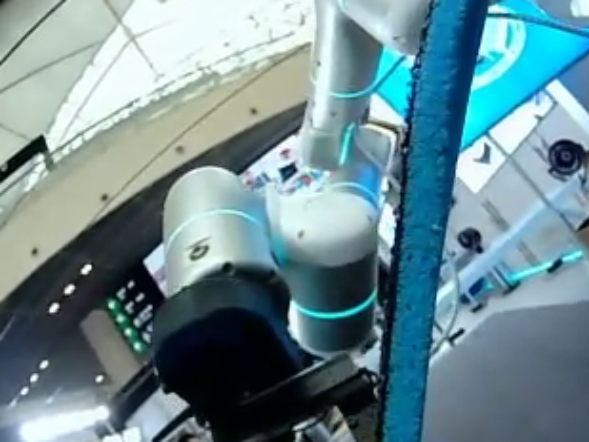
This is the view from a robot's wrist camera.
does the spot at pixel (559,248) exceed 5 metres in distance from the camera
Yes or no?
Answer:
no
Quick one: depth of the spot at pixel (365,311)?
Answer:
~0.40 metres
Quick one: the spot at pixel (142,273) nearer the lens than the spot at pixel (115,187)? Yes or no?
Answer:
no
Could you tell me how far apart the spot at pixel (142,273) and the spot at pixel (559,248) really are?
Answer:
~6.22 metres
